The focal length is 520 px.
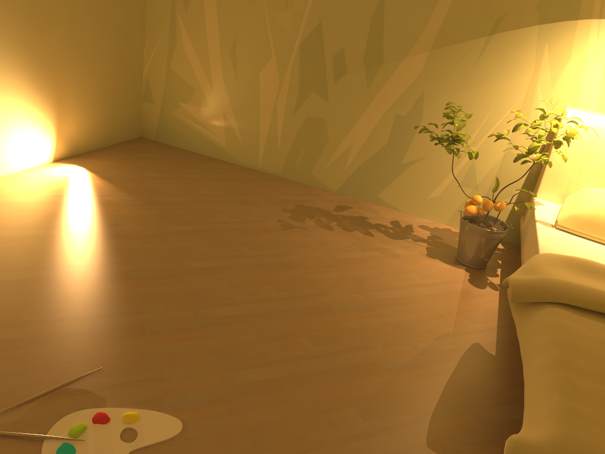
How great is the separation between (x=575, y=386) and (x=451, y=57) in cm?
226

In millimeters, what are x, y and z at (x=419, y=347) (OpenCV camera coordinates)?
(476, 490, 2127)

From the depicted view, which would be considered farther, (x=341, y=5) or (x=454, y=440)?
(x=341, y=5)

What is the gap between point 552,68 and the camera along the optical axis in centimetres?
293

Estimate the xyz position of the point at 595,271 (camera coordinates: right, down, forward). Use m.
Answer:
(1.12, 0.17, 2.01)

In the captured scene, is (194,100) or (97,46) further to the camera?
(194,100)

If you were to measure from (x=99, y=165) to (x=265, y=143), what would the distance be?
1.12 meters

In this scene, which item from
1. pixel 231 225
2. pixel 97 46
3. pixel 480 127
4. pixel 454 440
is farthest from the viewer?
pixel 97 46

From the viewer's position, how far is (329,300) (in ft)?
7.69

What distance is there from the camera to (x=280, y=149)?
369cm

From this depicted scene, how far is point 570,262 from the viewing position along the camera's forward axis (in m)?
2.05

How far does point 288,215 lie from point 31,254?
55.4 inches

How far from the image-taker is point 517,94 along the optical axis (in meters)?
3.04

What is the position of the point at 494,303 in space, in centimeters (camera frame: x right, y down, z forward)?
(94, 38, 257)

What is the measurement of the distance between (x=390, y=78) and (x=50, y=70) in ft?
6.67

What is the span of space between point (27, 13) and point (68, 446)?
7.85ft

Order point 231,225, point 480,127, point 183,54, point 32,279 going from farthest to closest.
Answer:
point 183,54 → point 480,127 → point 231,225 → point 32,279

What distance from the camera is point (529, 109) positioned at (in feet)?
9.98

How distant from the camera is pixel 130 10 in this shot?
3562 millimetres

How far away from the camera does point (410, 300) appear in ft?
8.08

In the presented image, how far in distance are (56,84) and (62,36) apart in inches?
11.2

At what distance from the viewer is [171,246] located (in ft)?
8.40

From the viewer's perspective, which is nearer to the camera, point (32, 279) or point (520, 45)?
point (32, 279)
